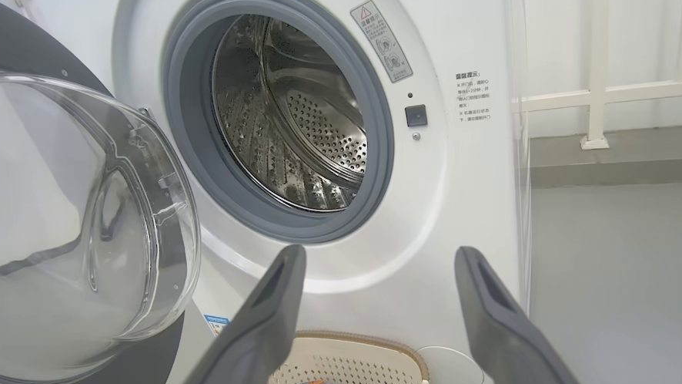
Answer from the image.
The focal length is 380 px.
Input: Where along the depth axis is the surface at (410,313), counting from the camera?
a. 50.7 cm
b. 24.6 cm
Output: a.
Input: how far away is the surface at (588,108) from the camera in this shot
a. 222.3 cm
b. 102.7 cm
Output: b.
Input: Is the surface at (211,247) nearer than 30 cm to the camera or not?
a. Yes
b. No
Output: b.
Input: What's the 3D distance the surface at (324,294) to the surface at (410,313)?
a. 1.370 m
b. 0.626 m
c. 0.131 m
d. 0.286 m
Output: c.
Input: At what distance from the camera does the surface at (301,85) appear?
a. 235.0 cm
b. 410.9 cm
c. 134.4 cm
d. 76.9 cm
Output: d.
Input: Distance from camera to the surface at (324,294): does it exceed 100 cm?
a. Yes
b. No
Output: b.
